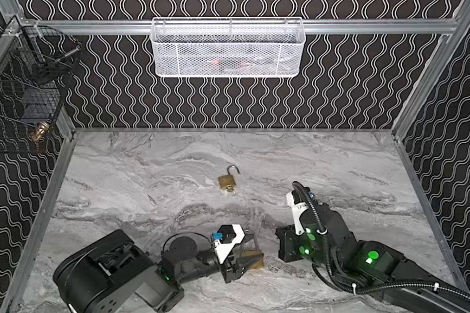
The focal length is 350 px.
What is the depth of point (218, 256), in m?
0.766
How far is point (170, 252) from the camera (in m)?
0.697
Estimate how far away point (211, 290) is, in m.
0.881
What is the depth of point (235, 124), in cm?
125.8
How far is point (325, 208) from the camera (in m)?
0.604
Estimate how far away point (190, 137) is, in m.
1.212
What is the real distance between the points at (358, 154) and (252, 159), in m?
0.361
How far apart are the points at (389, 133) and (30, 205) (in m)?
1.211
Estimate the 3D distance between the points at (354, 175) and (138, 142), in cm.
72.6
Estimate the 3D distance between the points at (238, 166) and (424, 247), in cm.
57.4
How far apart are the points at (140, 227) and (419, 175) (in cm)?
92.4
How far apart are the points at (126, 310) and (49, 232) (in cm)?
32.9
